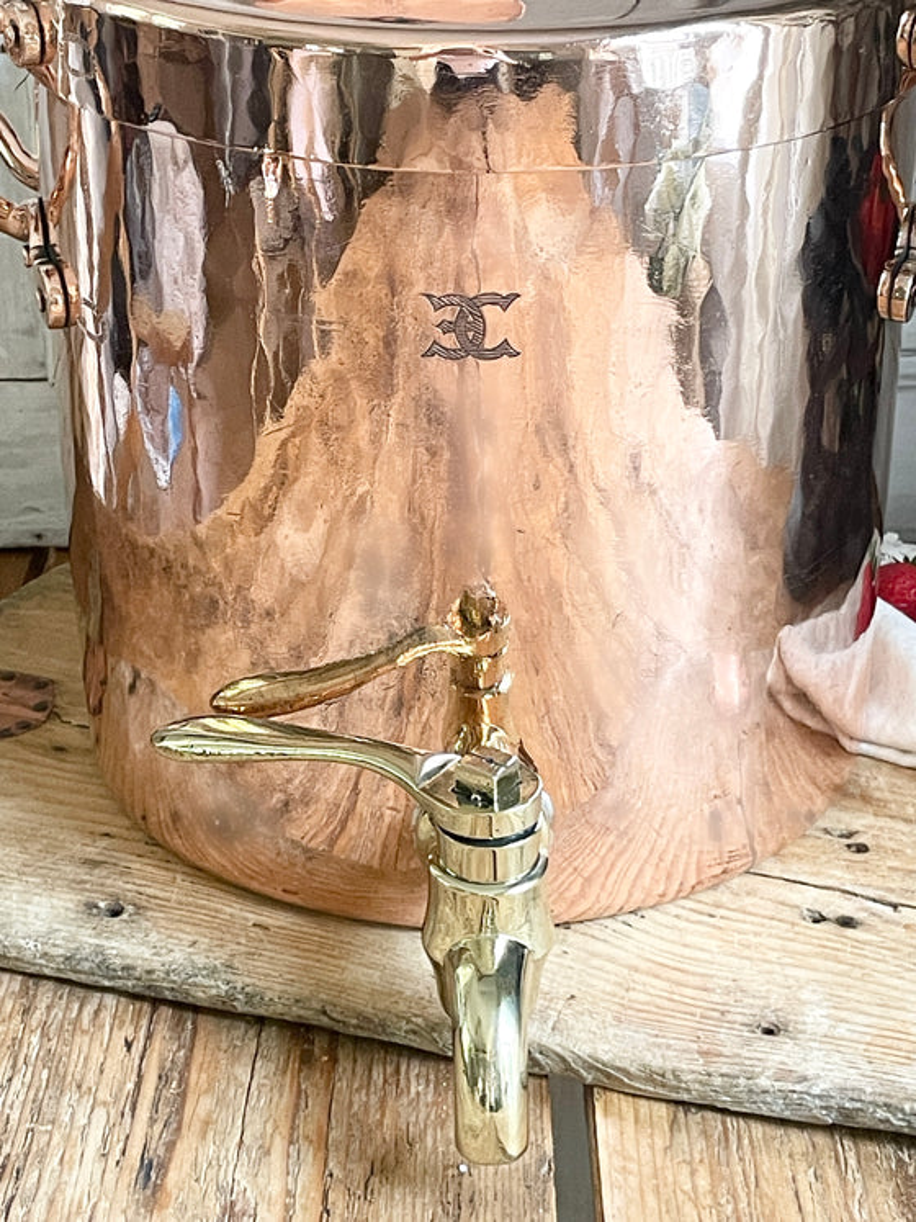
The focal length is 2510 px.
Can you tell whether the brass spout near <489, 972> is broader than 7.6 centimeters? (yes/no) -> No.
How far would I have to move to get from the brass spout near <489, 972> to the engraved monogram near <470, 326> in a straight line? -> 19.2 centimeters.
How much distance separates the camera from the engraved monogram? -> 74.1 centimeters.
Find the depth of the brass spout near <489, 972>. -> 75.1 centimeters.
